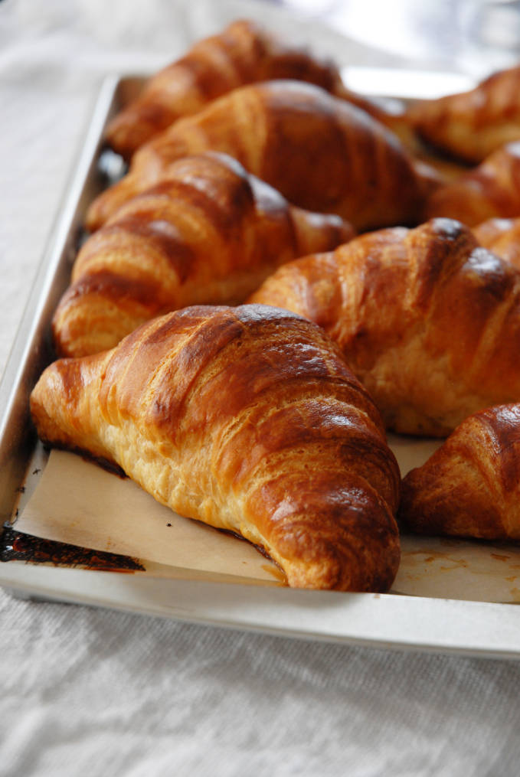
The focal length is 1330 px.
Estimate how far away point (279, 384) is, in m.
0.434
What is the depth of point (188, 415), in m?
0.439
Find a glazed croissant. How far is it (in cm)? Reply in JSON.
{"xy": [243, 435], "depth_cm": 43.1}
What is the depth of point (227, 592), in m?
0.399
